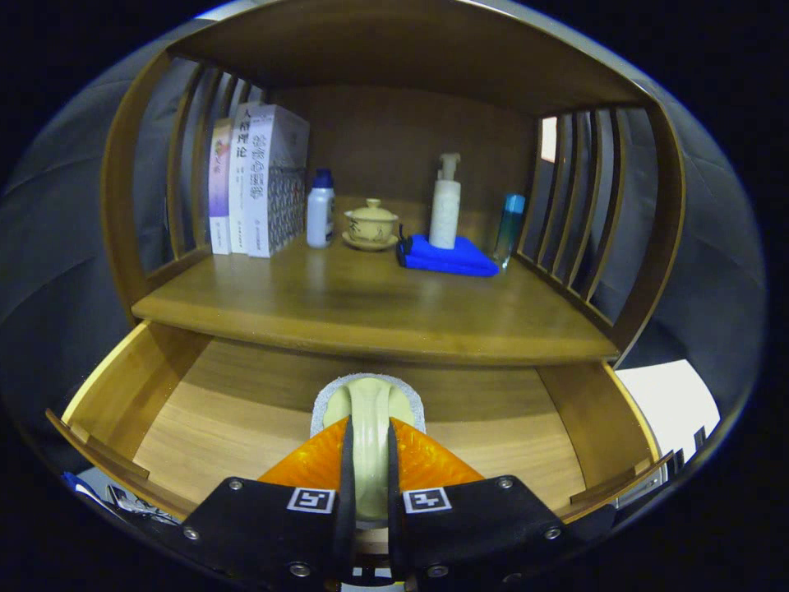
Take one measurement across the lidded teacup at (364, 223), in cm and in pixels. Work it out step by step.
Real span ≈ 7.2 cm
Opposite edges: (346, 223), (396, 225)
Apparent span = sqrt((396 - 346)^2 + (225 - 223)^2) = 50 px
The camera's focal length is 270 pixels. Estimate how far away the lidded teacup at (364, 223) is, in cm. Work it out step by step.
Distance from the camera = focal length * real span / apparent span = 270 * 7.2 / 50 = 38.9 cm
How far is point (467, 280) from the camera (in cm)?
33.6
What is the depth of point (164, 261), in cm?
25.2
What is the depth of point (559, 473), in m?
0.181
